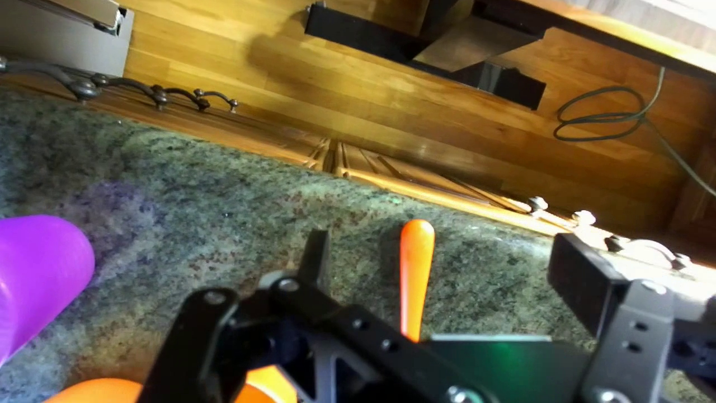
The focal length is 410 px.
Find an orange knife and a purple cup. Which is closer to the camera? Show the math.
Orange knife: at (418, 231), depth ≈ 26.6 cm
Purple cup: at (46, 248), depth ≈ 22.1 cm
Compare the depths: 22.1 < 26.6
Closer: purple cup
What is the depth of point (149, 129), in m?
0.261
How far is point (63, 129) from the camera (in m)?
0.251
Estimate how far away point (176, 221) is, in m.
0.265
